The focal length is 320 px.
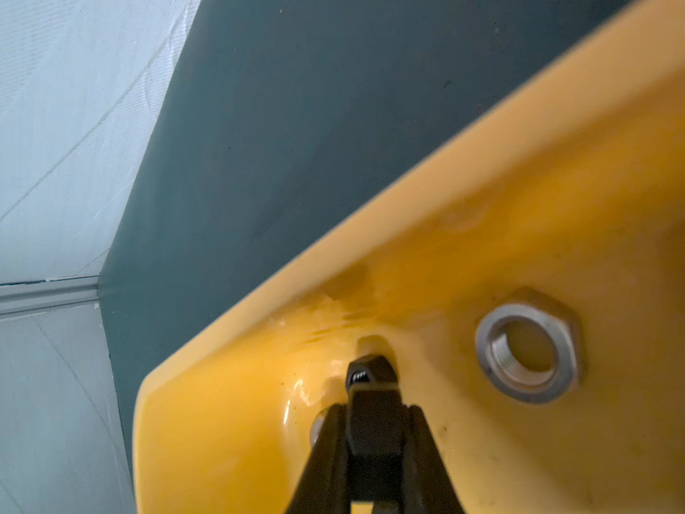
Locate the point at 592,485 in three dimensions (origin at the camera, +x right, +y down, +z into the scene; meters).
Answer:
(0.064, 0.054, 0.081)

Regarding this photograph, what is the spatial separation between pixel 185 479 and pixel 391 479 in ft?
0.361

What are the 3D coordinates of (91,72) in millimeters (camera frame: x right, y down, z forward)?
(-189, -131, 254)

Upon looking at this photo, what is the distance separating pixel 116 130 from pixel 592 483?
382 mm

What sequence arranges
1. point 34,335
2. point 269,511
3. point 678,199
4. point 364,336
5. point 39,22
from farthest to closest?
point 34,335, point 39,22, point 269,511, point 364,336, point 678,199

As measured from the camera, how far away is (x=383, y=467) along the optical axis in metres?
0.071

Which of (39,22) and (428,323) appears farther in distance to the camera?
(39,22)

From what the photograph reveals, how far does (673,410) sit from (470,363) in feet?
0.154

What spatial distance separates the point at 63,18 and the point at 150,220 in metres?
0.151

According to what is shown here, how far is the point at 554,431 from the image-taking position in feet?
0.283

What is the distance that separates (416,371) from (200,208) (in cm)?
19.2

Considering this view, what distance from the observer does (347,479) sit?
0.069 meters

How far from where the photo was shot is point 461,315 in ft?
0.337

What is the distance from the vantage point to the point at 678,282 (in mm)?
66

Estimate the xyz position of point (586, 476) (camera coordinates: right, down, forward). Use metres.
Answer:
(0.063, 0.053, 0.082)

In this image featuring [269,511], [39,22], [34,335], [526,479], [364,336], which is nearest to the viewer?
[526,479]

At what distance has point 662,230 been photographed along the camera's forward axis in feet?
0.222

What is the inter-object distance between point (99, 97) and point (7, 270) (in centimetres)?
28.9

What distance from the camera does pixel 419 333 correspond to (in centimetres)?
11.5

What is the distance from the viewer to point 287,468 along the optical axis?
16.5 centimetres

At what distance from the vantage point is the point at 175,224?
27.6 cm

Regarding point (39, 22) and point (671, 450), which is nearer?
point (671, 450)

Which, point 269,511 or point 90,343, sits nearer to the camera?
point 269,511
